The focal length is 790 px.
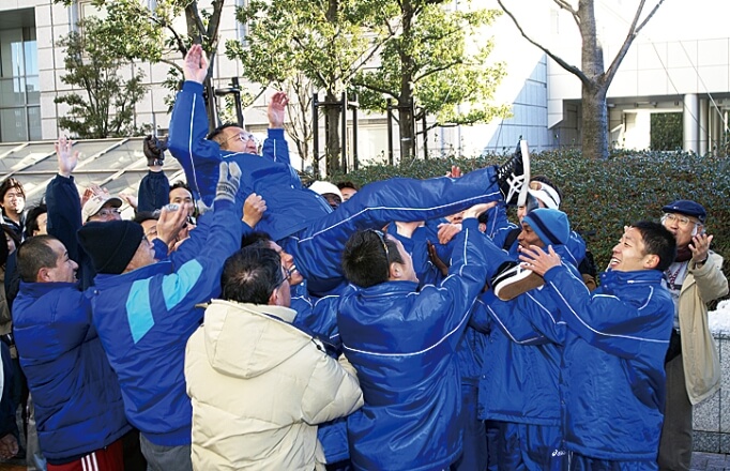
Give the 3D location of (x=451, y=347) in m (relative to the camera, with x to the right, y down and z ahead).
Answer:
(0.39, 0.51, 3.62)

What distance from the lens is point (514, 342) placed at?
4.12m

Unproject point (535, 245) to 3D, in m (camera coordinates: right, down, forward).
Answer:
(0.88, 0.05, 4.11)

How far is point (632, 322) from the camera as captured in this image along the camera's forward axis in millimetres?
3715

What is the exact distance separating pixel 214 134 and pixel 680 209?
3005 millimetres

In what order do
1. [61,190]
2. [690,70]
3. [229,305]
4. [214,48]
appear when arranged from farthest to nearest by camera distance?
[690,70] > [214,48] > [61,190] > [229,305]

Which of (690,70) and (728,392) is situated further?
(690,70)

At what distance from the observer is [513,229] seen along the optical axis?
16.0 feet

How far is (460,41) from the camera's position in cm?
1509

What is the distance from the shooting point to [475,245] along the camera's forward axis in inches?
152

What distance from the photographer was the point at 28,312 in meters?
4.09

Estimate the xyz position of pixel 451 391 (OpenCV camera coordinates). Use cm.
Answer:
(40, 72, 367)

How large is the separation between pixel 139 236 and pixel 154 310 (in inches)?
17.5

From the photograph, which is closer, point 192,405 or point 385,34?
point 192,405

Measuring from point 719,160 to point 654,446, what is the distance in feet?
16.9

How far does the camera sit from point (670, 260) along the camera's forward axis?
3.96m

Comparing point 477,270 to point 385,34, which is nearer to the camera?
point 477,270

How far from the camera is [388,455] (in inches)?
140

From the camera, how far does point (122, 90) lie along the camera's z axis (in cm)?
2319

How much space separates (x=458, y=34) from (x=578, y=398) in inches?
470

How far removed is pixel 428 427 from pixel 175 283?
4.31 feet

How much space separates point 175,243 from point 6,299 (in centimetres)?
165

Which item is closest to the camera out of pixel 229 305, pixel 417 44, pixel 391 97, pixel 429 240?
pixel 229 305
